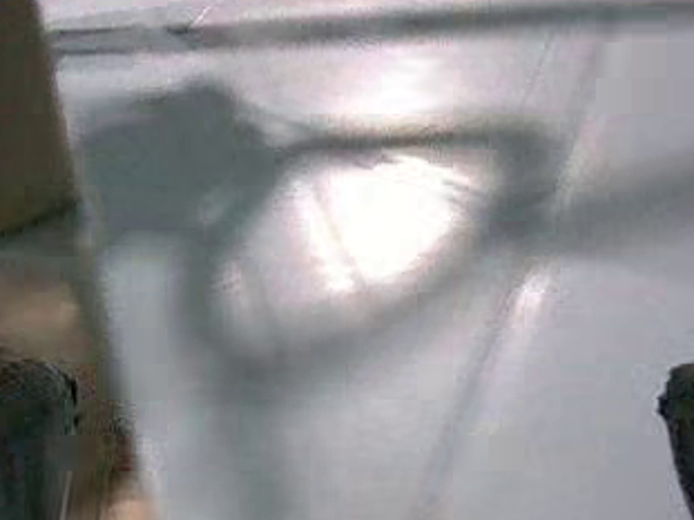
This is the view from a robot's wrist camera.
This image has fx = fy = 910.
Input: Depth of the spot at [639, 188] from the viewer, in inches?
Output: 10.4in.
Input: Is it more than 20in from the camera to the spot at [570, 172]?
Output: No.
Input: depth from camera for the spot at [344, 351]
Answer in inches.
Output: 8.9in.
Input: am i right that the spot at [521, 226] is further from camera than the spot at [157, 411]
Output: Yes.
